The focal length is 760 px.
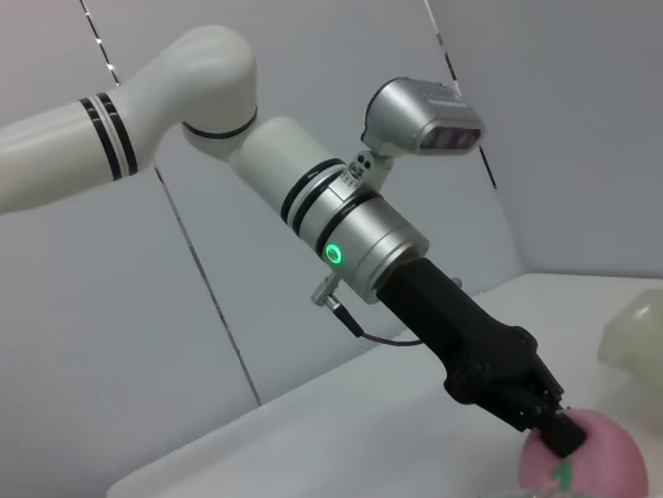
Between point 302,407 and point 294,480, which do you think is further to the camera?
point 302,407

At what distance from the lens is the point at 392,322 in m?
1.01

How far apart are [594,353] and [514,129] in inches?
13.26

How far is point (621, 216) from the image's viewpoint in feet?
2.72

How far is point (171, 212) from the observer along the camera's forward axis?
0.91 meters

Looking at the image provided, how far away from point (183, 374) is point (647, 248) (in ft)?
1.79

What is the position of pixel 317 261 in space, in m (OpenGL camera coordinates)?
(-0.018, -0.015, -0.970)

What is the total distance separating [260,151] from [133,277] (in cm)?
39.2

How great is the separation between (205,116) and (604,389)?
0.38 m

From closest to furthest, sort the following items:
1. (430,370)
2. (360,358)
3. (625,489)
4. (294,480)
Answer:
(625,489) → (294,480) → (430,370) → (360,358)

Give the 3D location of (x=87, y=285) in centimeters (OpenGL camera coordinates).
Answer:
(-28.0, -4.1, -88.3)

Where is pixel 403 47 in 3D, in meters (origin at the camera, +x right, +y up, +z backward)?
(0.093, 0.259, -0.987)

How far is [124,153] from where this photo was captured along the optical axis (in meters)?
0.54

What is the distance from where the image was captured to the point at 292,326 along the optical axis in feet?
3.17

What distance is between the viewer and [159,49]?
0.90 meters

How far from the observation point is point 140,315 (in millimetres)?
904

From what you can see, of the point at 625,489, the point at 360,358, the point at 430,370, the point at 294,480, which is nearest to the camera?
the point at 625,489

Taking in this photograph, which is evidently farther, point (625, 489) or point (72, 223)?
point (72, 223)

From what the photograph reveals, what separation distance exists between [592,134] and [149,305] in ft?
1.75

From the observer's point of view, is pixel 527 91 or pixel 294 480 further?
pixel 527 91

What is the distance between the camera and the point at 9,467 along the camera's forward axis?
0.86 metres

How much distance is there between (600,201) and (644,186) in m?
0.07

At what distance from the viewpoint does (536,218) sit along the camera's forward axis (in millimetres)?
972
